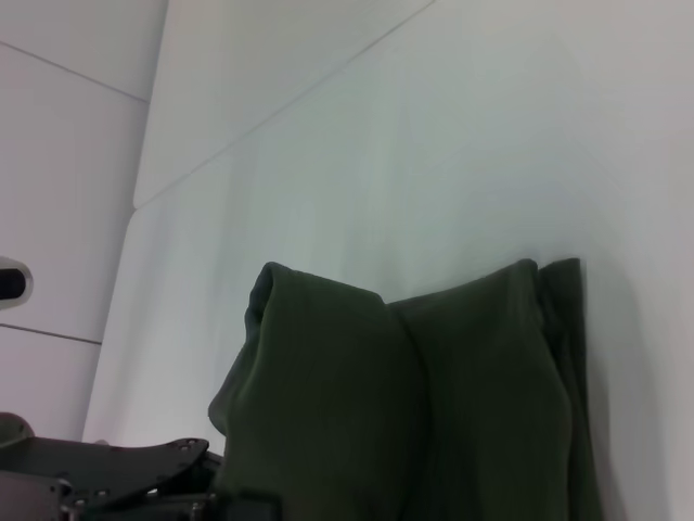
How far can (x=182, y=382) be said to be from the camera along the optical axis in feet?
2.34

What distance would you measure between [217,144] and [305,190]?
0.25 meters

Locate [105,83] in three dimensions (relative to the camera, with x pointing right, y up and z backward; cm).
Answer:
(-40.2, 29.1, -107.5)

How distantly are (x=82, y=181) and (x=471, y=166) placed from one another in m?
0.78

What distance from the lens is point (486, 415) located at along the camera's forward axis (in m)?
0.35

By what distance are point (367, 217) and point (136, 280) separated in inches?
20.58

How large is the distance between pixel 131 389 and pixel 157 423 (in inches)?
4.39

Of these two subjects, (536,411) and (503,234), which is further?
(503,234)

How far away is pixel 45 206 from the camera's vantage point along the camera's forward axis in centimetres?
98.7

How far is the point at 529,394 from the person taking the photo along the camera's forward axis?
1.081 ft

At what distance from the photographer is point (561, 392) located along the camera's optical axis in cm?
31.9

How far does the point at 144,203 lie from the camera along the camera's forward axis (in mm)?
982

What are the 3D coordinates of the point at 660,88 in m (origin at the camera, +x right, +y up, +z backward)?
(0.156, 0.089, -0.337)

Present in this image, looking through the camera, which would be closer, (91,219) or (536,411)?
(536,411)

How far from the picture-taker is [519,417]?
331 millimetres

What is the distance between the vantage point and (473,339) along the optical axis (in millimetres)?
365

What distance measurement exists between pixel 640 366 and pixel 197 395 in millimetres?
479

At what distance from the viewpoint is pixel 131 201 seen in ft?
3.50

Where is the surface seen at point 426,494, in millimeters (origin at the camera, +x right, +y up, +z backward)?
(40, -125, -357)

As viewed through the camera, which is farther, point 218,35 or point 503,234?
point 218,35

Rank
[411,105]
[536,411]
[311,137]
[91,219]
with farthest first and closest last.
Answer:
[91,219] > [311,137] > [411,105] > [536,411]

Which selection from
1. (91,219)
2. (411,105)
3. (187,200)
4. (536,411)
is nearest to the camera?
(536,411)

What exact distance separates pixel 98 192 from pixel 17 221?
0.412 feet
